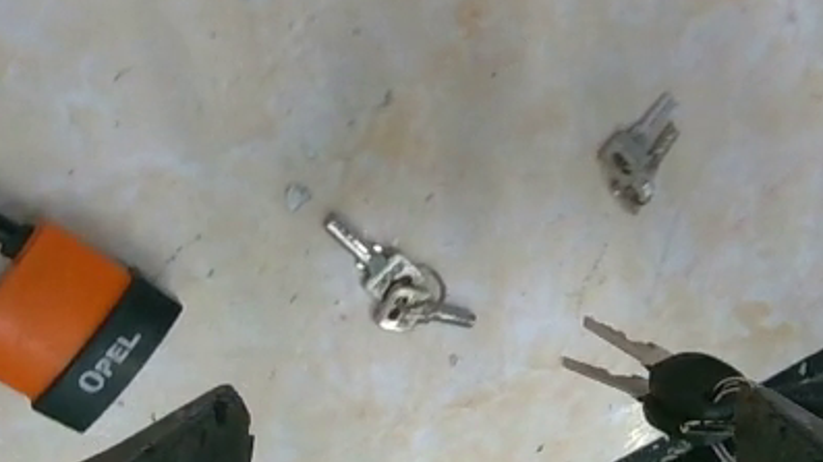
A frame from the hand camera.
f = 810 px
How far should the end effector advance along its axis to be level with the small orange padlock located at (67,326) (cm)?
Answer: It's 5.1 centimeters.
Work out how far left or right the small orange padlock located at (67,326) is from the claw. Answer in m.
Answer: Approximately 0.112 meters to the left.
